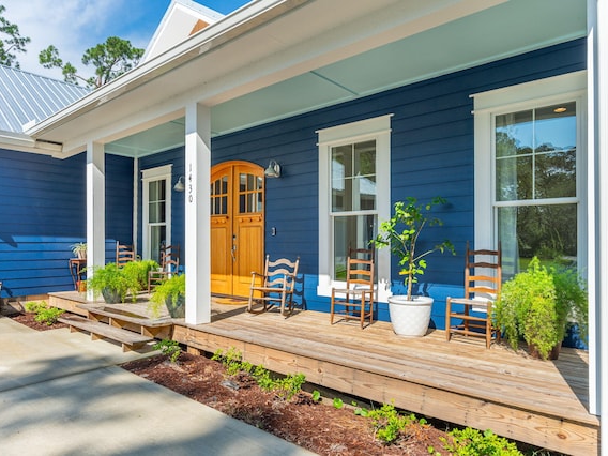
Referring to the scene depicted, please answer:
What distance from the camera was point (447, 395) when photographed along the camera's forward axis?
96.9 inches

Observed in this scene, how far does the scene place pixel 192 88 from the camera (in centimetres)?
417

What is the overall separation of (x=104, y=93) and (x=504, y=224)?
438 cm

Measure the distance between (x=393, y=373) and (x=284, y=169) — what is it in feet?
11.3

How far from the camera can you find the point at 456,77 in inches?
159

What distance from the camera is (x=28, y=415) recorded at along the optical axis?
2818 mm

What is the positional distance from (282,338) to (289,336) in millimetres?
105

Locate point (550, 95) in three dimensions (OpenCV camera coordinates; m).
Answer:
(2.13, -1.14, 3.53)

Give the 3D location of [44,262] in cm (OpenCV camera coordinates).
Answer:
(-434, 58, 682)

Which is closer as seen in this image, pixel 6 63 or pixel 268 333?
pixel 268 333

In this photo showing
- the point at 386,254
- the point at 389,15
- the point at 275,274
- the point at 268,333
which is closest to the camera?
the point at 389,15

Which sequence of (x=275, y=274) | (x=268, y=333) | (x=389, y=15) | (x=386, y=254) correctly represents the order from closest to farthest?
(x=389, y=15)
(x=268, y=333)
(x=386, y=254)
(x=275, y=274)

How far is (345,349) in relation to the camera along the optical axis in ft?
10.7

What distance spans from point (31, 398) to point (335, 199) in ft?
11.7

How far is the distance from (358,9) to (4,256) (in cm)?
651

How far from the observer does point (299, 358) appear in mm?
3222

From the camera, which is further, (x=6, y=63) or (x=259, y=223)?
(x=6, y=63)

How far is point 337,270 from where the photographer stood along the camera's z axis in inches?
197

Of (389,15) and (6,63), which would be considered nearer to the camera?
(389,15)

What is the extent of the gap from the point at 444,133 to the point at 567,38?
1.22 metres

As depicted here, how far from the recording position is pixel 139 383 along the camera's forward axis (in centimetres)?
349

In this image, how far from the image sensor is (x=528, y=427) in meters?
2.18

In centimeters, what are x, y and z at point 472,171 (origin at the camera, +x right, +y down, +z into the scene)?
(161, -54, 391)
